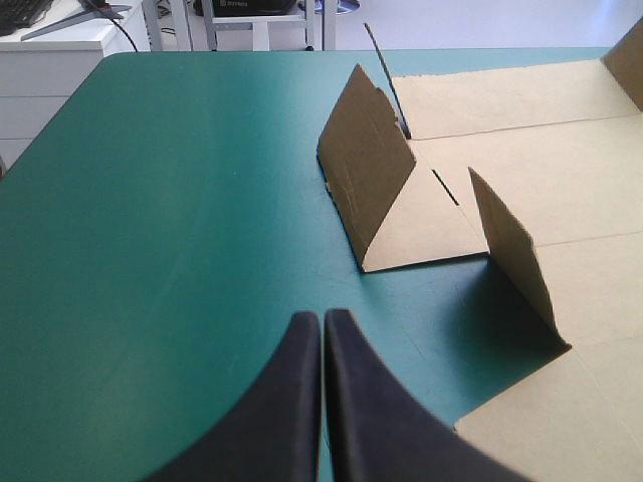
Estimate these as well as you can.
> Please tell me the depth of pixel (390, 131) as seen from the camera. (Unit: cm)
37.9 cm, roughly.
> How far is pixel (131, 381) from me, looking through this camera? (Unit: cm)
About 31.6 cm.
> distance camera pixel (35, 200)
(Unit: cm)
Maybe 45.9 cm.
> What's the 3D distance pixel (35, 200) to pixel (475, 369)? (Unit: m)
I get 0.401 m.
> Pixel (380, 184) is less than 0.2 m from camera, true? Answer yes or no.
no
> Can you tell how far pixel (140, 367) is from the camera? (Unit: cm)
The depth is 32.3 cm.
